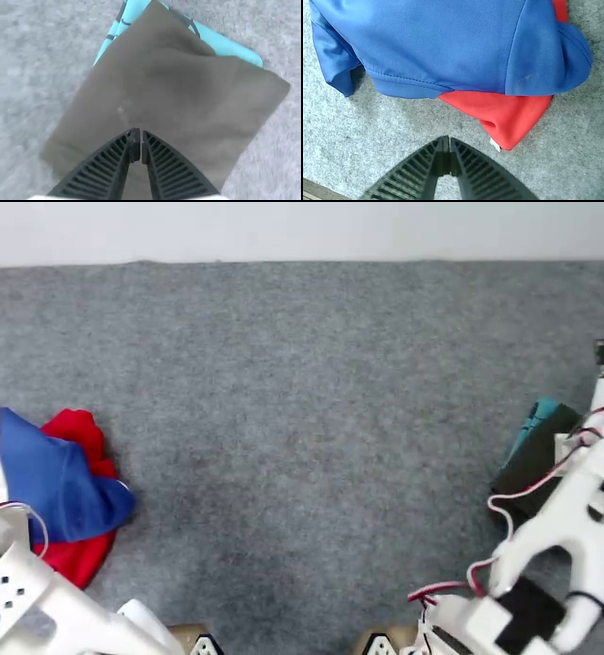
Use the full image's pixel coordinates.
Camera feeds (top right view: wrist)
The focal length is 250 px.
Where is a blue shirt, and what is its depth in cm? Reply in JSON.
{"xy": [447, 29], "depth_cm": 19.8}
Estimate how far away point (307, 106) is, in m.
0.35
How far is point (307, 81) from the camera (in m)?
0.35
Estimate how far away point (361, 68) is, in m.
0.32
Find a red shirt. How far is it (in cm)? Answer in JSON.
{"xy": [513, 117], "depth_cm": 23.6}
